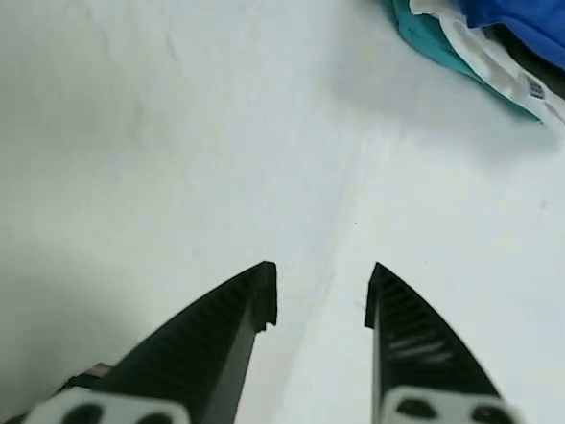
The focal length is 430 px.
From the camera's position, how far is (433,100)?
281 millimetres

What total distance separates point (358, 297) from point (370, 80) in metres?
0.136

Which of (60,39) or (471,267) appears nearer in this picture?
(60,39)

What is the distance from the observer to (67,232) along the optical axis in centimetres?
23.2

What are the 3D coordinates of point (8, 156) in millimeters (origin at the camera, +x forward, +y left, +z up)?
(225, 140, 28)

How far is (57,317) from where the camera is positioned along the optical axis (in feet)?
0.756

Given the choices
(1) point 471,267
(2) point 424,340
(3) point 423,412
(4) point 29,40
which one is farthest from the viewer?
(1) point 471,267

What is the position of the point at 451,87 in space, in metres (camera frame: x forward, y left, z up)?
(0.284, -0.110, 0.081)

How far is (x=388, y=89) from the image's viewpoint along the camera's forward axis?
274mm

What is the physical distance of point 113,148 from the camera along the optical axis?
0.776 feet

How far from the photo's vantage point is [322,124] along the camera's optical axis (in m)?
0.264

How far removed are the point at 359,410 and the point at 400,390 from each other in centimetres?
21.2

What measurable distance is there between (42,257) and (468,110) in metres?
0.270

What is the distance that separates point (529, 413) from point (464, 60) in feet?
0.794

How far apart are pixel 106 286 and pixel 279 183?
0.111 meters

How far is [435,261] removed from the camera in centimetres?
28.3

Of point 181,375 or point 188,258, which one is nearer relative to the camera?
point 181,375

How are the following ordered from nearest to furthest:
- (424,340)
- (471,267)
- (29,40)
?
(424,340) < (29,40) < (471,267)

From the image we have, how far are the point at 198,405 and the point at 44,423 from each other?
25 mm

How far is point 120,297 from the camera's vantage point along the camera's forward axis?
0.780 feet

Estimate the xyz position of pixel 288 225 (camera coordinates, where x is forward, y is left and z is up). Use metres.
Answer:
(0.259, -0.003, -0.008)

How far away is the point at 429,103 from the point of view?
28.1 centimetres
